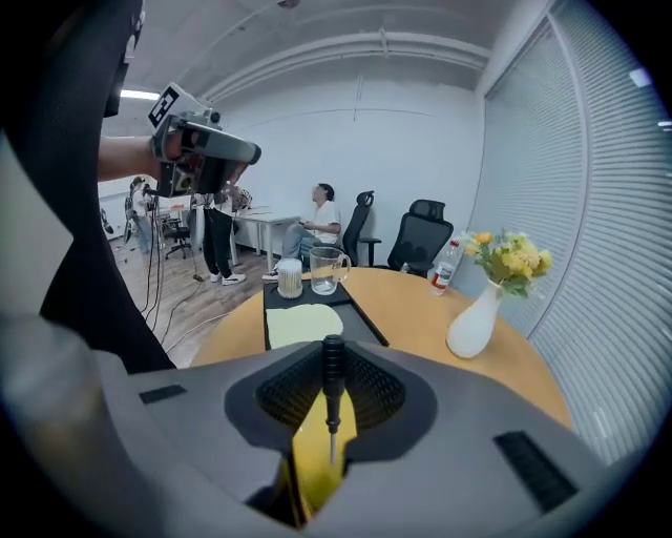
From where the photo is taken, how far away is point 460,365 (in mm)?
291

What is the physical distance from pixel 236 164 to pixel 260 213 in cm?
213.5

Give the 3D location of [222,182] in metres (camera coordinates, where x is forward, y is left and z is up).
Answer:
(0.183, 0.165, 0.120)

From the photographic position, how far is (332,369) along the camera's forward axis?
99mm

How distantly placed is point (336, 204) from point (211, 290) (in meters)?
1.786

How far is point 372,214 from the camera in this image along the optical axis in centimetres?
173.6

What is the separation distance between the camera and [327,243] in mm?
1458

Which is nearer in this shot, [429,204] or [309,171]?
[429,204]

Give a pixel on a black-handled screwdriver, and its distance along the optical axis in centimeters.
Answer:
[331, 386], 9.9 centimeters

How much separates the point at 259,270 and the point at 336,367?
2272 millimetres

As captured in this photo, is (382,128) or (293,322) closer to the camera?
(293,322)

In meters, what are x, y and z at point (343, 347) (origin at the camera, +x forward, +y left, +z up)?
(0.105, -0.005, -0.058)

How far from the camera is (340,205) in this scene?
183.6 centimetres

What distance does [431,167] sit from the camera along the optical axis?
134.0 cm

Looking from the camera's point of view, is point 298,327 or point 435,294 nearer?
point 298,327

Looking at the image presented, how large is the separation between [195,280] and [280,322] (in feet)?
7.190

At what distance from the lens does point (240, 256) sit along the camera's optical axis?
7.947 feet

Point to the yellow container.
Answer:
(314, 462)

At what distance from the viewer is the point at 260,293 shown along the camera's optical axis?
46.9cm
